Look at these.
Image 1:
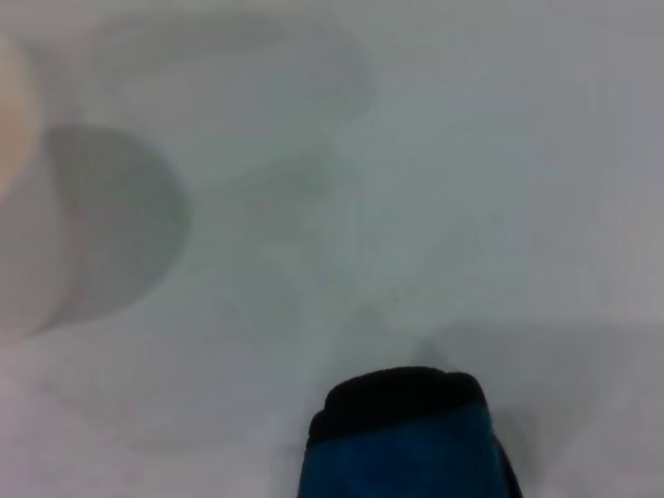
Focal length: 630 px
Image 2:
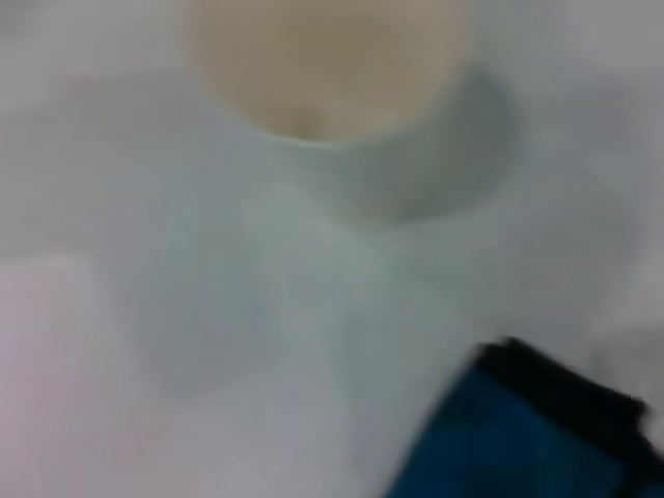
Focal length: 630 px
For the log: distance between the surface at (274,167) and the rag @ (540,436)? about 0.138 meters
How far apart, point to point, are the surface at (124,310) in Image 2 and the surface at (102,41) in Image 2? about 0.124 meters
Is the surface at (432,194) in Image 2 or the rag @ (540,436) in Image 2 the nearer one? the rag @ (540,436) in Image 2
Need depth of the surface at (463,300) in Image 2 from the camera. about 0.226 meters
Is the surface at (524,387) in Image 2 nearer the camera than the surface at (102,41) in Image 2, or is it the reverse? the surface at (524,387) in Image 2
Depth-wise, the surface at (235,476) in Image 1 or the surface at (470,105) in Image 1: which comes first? the surface at (235,476) in Image 1
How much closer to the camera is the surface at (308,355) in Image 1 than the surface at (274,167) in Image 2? 0.041 meters
